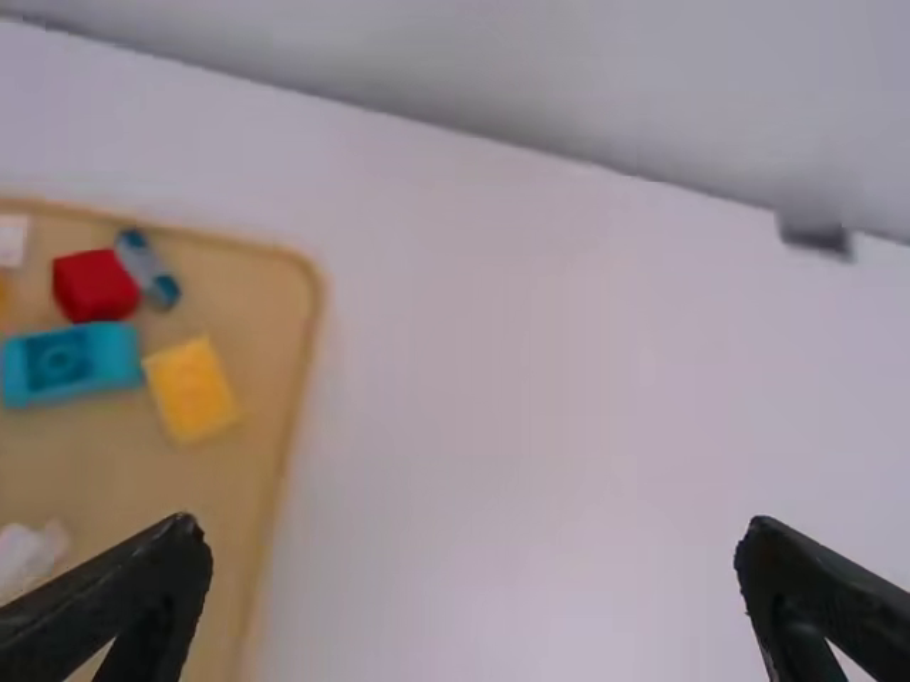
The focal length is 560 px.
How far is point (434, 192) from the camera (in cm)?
37.3
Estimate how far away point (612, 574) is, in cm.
31.3
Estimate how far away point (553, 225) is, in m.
0.385
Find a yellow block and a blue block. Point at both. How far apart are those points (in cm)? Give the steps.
Yellow block: at (192, 388), depth: about 27.8 cm
Blue block: at (70, 363), depth: about 27.2 cm
Offset in the image plane: about 6.0 cm
Depth offset = 27.8 - 27.2 = 0.6 cm
Total distance = sqrt(offset in the image plane^2 + depth offset^2) = sqrt(6.0^2 + 0.6^2) = 6.0 cm
